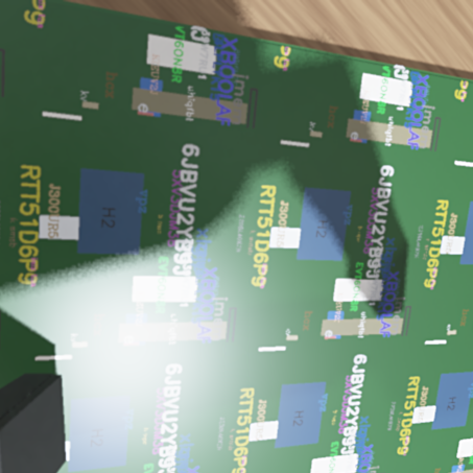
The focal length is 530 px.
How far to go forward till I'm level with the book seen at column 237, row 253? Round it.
Approximately 2 centimeters

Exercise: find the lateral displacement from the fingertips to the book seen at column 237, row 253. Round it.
Left by 1 centimeter

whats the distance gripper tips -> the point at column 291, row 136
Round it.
Approximately 7 centimeters

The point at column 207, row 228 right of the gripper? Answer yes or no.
No

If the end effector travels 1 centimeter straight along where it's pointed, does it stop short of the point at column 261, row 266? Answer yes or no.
Yes

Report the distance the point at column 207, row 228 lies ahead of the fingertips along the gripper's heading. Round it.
Approximately 2 centimeters

